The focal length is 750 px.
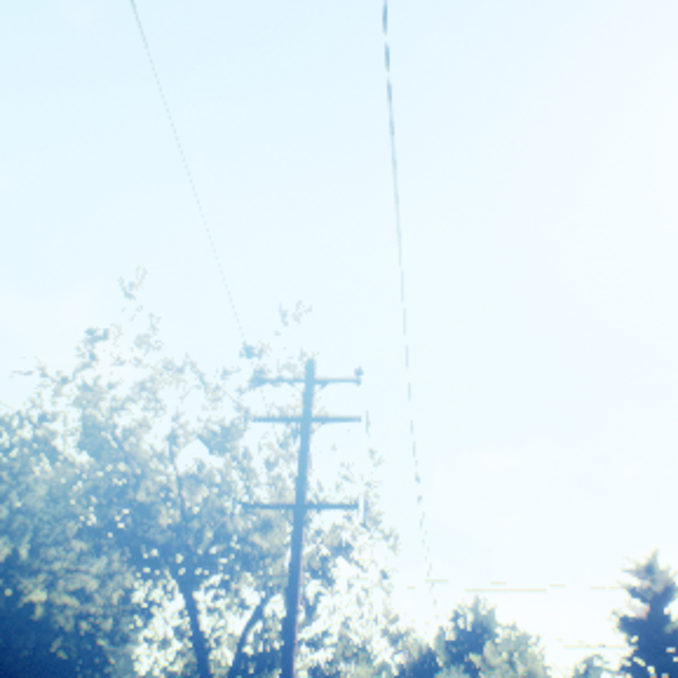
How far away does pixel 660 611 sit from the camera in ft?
169

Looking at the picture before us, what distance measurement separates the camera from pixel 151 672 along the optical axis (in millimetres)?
78079

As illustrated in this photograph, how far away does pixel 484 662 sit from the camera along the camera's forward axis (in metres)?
79.1

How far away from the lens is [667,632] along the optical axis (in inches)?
2030

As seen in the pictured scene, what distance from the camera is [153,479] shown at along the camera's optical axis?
3815 cm

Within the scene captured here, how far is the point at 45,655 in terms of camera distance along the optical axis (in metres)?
61.3

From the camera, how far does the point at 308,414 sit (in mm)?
14508

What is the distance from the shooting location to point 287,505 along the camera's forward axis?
1343 centimetres

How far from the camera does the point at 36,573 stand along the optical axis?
62075mm

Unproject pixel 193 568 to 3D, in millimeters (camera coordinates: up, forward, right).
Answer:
(-10526, 36541, -6910)

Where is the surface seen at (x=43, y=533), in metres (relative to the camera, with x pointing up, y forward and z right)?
(-14.27, 58.14, -22.41)

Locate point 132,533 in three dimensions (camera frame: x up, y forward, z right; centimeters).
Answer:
(-984, 4020, -1082)
